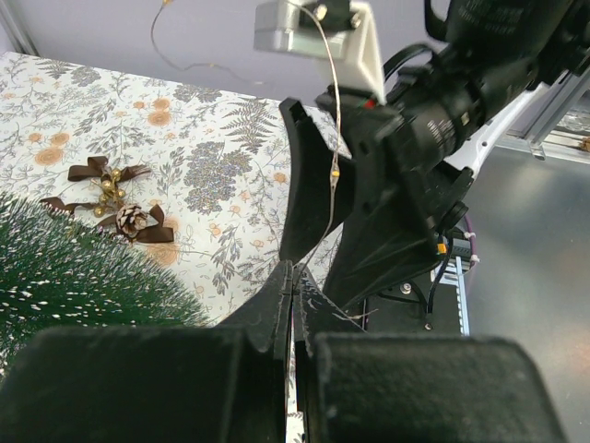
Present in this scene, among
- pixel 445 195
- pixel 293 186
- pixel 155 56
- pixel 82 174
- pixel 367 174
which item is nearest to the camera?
pixel 367 174

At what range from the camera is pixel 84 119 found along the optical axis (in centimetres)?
61.3

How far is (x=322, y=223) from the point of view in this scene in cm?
27.4

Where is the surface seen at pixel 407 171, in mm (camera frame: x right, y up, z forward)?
(55, 27, 178)

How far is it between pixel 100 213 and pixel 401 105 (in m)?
0.445

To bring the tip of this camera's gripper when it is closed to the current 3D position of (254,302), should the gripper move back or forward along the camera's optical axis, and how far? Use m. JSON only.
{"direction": "back", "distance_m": 0.050}

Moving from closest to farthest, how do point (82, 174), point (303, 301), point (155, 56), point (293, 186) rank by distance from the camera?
point (303, 301), point (293, 186), point (82, 174), point (155, 56)

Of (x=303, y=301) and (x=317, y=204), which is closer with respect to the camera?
(x=303, y=301)

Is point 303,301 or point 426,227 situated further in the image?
point 426,227

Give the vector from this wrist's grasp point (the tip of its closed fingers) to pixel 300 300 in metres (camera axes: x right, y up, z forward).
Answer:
(0.003, -0.002, -0.049)

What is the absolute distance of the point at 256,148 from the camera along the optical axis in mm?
609

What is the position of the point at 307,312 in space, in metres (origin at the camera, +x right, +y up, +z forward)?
(0.003, -0.022, 0.092)

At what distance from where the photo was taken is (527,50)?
0.193 m

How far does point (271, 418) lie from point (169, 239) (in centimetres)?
45.1

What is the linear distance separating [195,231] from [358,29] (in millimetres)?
382

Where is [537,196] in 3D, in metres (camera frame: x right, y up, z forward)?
(0.408, 0.049, 0.601)

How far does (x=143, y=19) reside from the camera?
0.649m

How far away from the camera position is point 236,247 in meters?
0.491

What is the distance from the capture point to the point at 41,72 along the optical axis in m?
0.680

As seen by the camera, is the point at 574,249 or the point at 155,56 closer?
the point at 574,249

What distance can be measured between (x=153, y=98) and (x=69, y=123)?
147 mm

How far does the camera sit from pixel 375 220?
0.196 meters

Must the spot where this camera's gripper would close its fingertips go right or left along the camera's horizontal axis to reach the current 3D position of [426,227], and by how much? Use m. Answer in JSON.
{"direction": "right", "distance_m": 0.075}

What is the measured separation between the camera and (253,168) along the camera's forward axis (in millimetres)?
580

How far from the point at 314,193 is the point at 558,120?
62.3 cm

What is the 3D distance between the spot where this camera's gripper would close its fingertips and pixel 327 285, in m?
0.072

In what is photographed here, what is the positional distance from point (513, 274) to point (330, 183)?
38.4 cm
